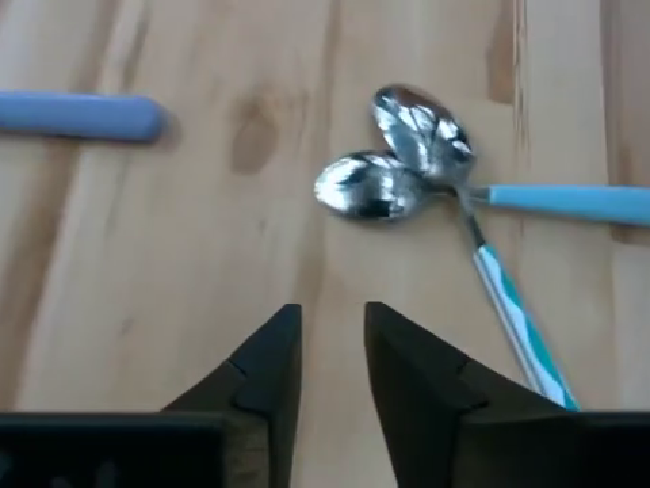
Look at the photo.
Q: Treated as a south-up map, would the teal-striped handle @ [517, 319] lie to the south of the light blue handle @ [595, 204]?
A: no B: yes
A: A
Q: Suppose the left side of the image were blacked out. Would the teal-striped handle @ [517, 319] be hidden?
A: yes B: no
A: B
